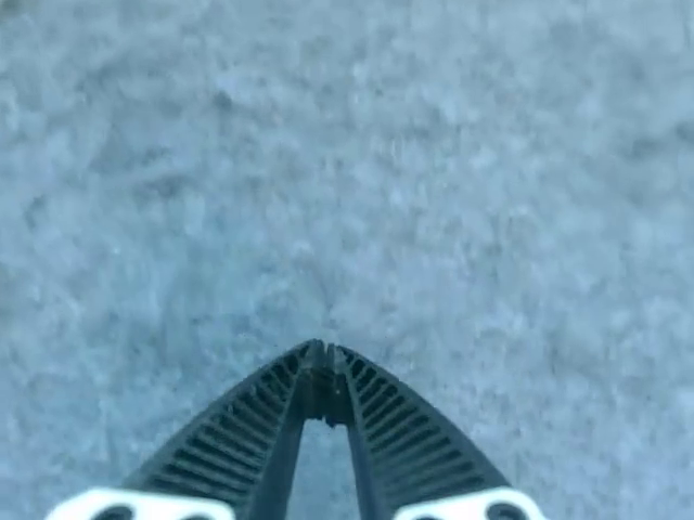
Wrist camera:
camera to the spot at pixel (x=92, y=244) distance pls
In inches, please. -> 6.4 in.
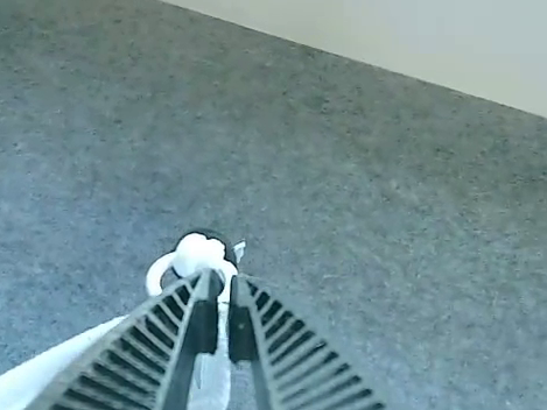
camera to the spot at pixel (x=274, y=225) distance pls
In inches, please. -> 14.3 in.
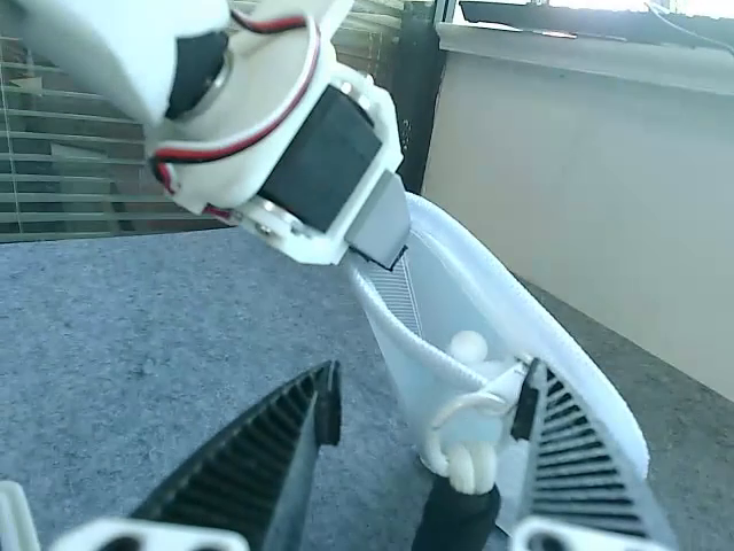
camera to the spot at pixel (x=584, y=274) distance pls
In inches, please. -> 22.2 in.
